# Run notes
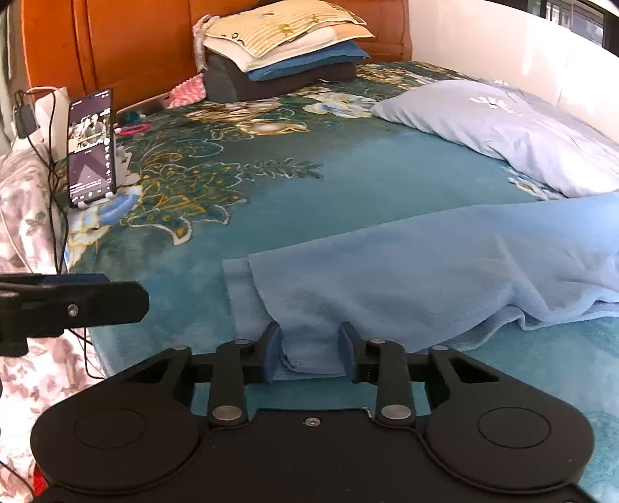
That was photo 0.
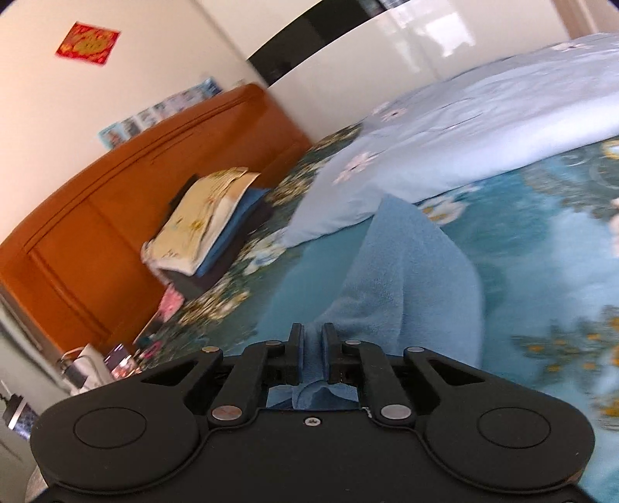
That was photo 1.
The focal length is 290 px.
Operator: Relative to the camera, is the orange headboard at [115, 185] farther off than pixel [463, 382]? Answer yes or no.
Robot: Yes
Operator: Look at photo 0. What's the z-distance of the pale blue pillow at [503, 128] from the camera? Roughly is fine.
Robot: 36 cm
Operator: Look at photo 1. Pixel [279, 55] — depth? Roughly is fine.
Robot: 166 cm
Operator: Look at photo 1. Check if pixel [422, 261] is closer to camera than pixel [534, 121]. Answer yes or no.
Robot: Yes
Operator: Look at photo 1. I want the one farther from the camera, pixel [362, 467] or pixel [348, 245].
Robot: Pixel [348, 245]
